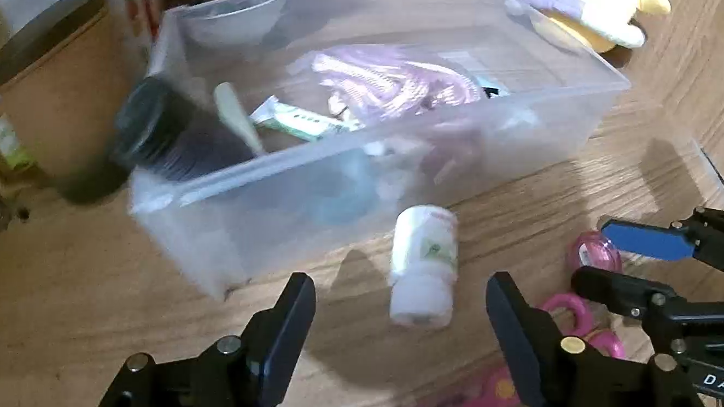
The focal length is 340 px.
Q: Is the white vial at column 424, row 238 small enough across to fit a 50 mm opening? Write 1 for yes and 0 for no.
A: 1
